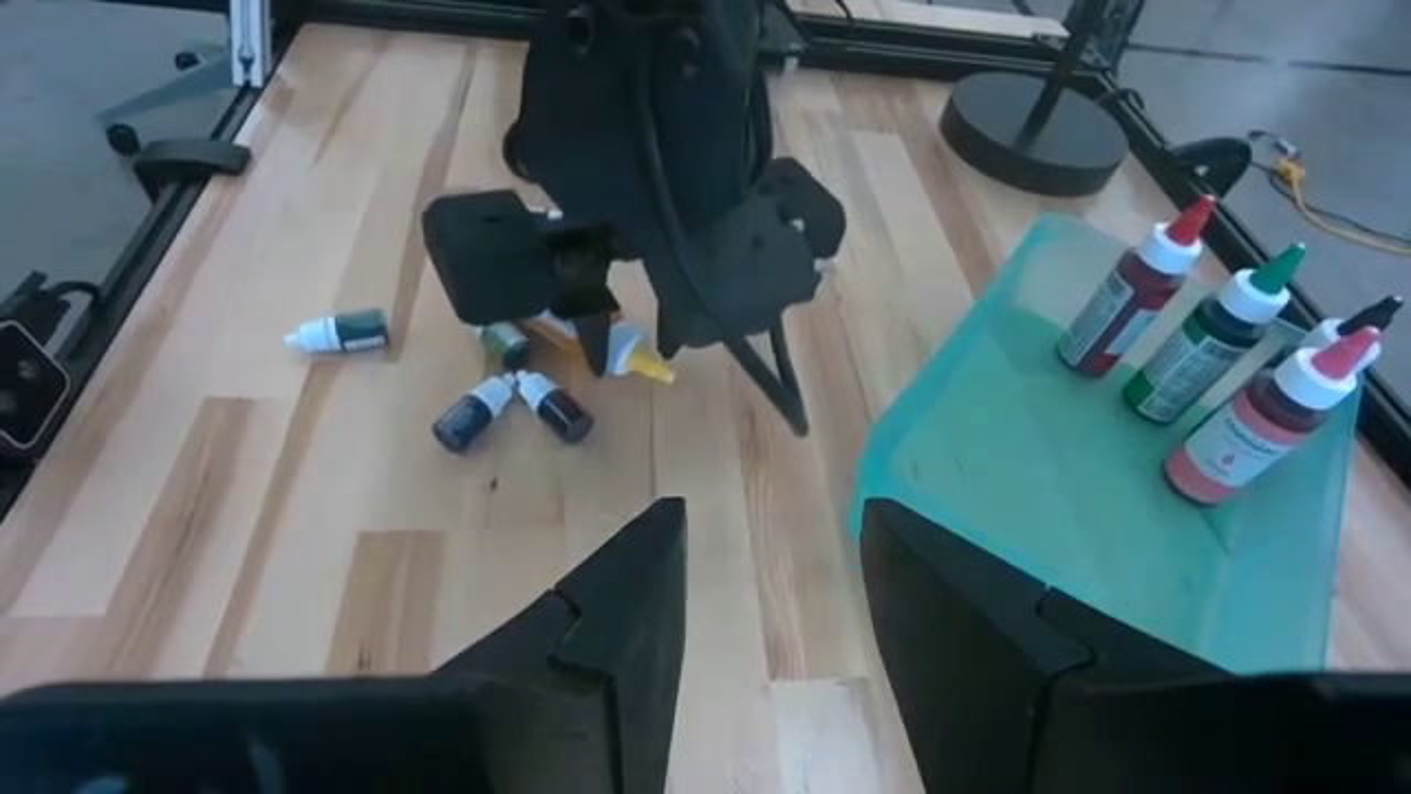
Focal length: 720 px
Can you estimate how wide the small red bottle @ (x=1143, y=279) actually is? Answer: My estimate is 33 millimeters.
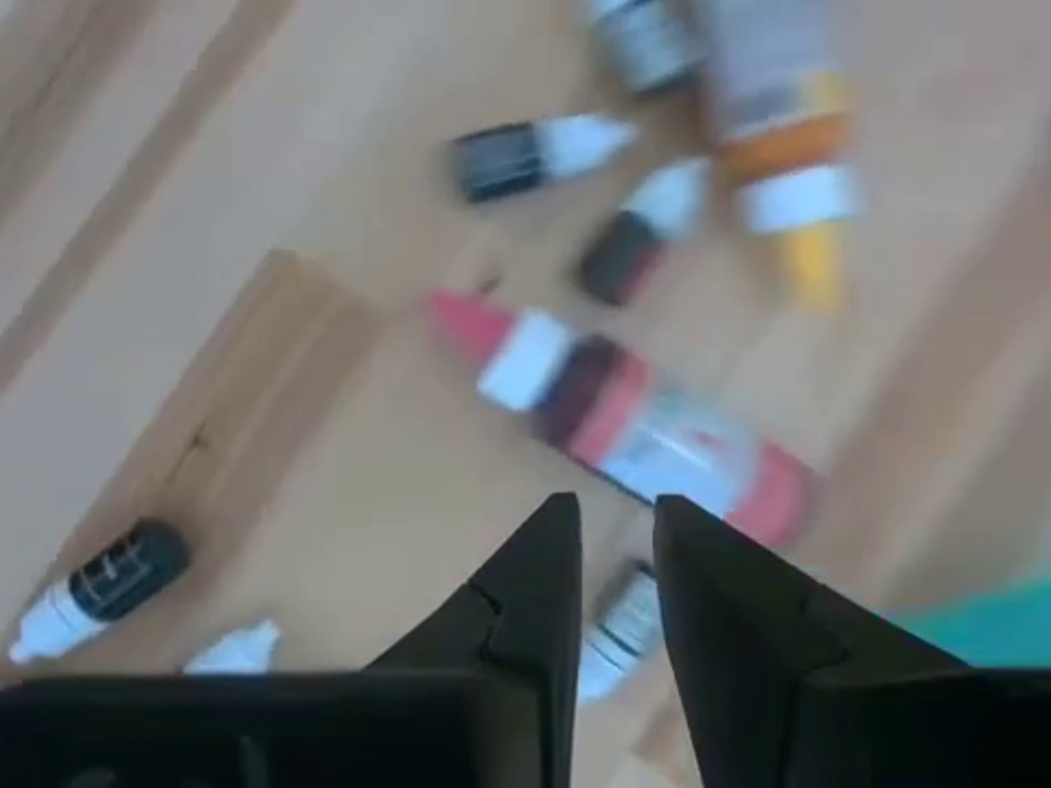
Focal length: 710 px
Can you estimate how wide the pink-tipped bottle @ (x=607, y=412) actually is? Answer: My estimate is 32 millimeters.
